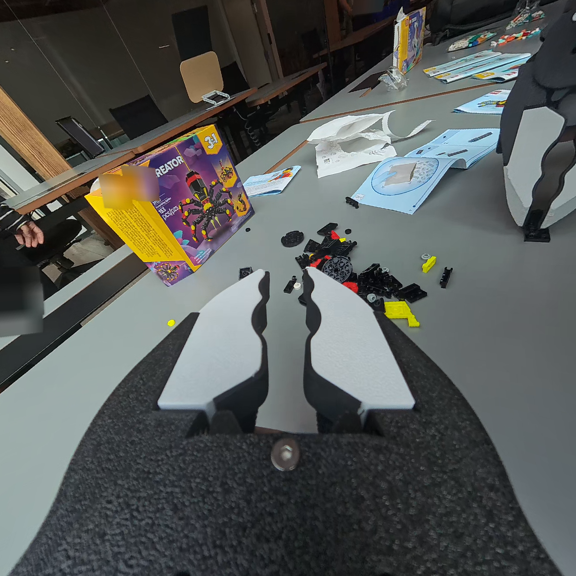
Measured in 3D, the distance from pixel 472,11 to the black plate at pixel 536,235 is 57.4 in.
The estimated depth of the black plate at pixel 536,235 from the camera is 8.5 in.
A straight line from pixel 275,279 to pixel 90,48 would be 170.5 in long.
Pixel 90,48 has a depth from the camera of 109.1 in.
